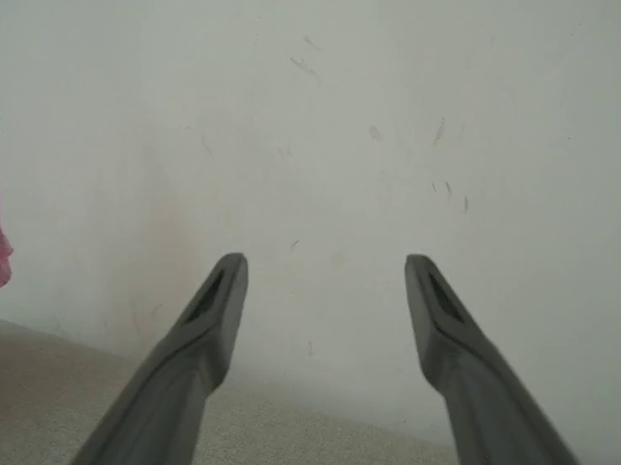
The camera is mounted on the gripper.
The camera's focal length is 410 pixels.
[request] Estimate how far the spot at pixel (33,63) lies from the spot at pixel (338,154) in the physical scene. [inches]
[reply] 16.7 inches.
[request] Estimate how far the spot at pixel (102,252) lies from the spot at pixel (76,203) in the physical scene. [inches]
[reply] 3.0 inches.
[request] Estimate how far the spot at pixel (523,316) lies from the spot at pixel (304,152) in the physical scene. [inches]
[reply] 10.8 inches.
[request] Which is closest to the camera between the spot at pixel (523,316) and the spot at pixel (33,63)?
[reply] The spot at pixel (523,316).
